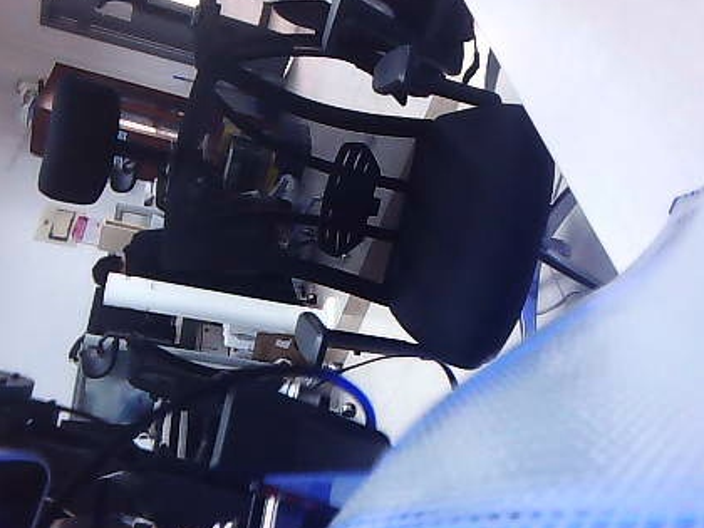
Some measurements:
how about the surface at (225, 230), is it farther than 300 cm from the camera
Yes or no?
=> no
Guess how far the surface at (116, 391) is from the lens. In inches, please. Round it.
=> 128 in
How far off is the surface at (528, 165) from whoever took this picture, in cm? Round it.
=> 133 cm
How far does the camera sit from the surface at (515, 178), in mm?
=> 1335 mm
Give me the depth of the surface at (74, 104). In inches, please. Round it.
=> 56 in
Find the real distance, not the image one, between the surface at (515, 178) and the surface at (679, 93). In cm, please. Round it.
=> 93 cm
